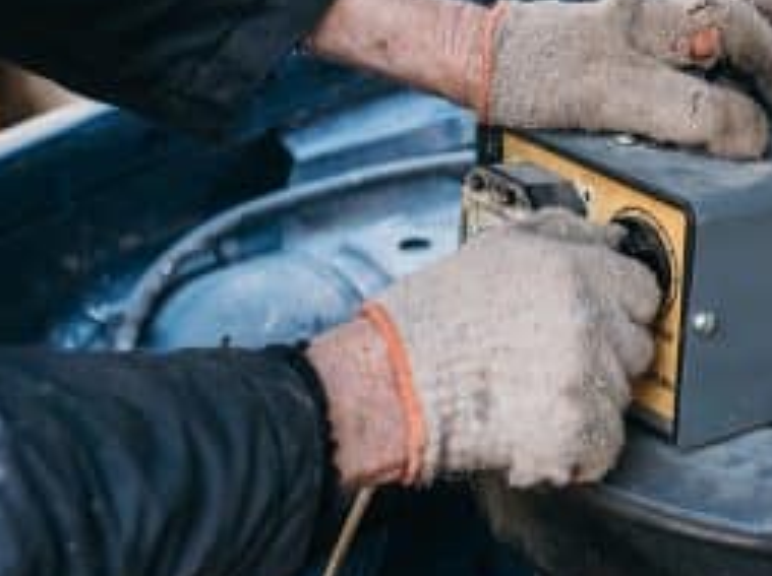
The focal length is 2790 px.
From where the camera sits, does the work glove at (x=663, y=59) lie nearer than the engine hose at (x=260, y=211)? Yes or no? yes
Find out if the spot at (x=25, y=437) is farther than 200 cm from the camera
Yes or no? no
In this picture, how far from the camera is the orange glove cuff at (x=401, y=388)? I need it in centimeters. The depth is 118.9 cm.
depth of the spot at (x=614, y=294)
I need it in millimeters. That's 1182 mm.
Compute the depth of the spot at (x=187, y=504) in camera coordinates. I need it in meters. Close to 1.124 m.
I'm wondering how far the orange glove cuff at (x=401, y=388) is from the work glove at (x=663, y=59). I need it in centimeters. That's roughly 23.8 cm.
